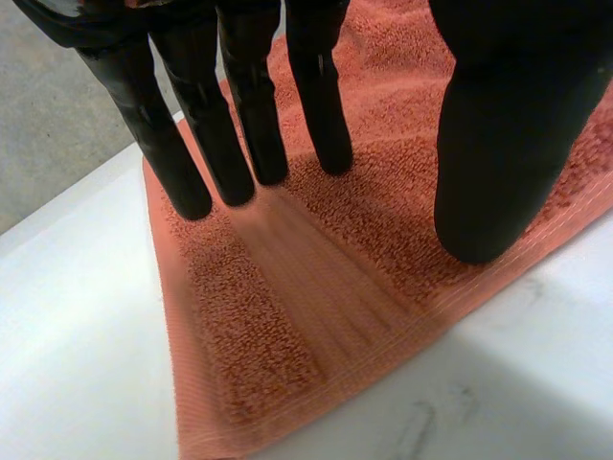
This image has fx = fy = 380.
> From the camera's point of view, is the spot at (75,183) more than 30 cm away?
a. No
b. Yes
b
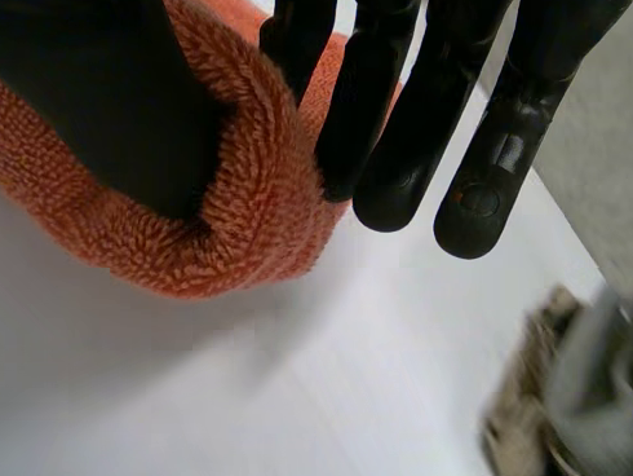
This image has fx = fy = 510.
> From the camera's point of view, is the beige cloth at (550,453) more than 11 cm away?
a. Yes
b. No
a
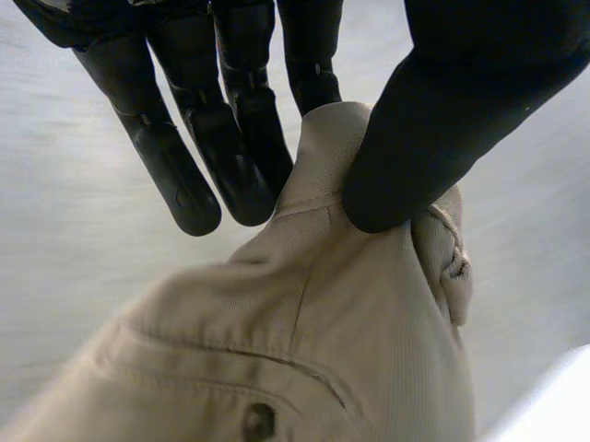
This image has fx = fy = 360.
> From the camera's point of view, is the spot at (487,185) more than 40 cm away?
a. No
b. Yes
b
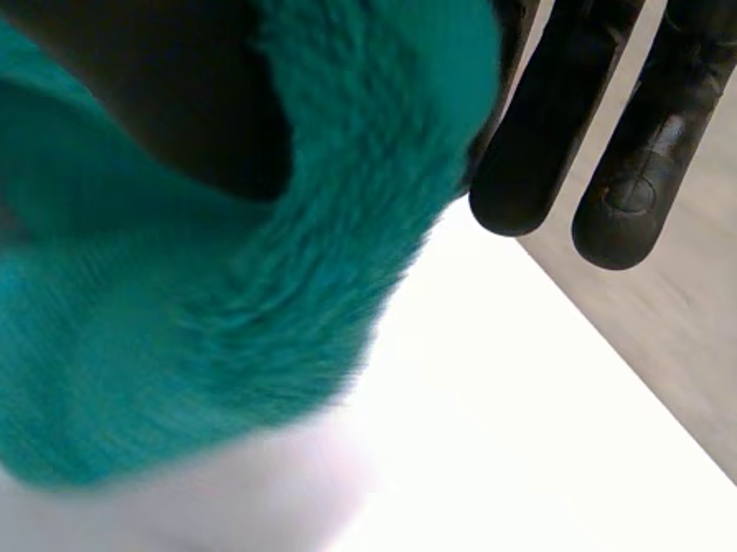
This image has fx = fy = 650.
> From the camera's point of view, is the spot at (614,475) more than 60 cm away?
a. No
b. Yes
a
